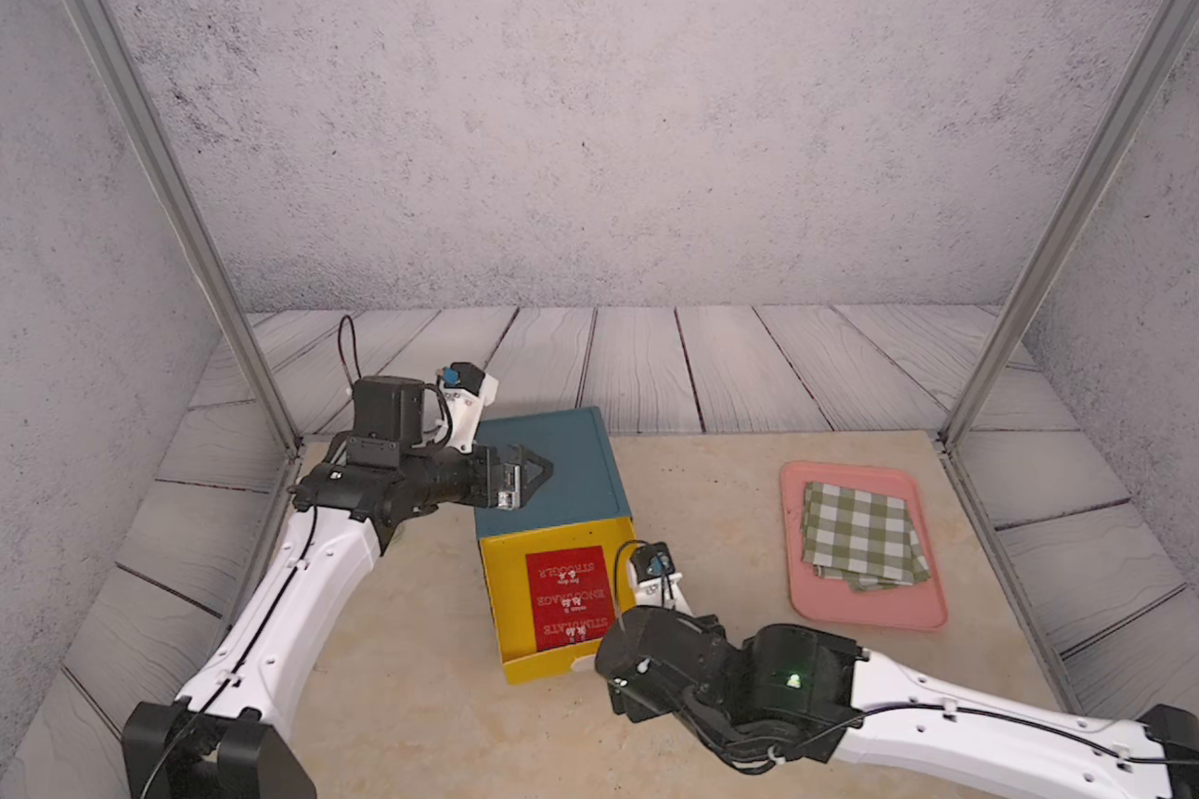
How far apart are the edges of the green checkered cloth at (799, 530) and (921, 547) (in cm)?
18.3
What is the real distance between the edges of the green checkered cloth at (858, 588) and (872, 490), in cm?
17.8
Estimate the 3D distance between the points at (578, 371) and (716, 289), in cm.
25.9
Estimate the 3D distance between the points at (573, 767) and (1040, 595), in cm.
74.9
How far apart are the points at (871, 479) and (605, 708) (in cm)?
60.2
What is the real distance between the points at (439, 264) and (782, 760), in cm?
83.6
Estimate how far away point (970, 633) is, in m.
0.99
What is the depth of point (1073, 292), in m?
0.97
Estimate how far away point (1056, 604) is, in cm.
102.2
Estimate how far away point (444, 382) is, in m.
0.72
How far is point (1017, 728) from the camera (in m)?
0.43
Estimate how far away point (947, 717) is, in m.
0.43
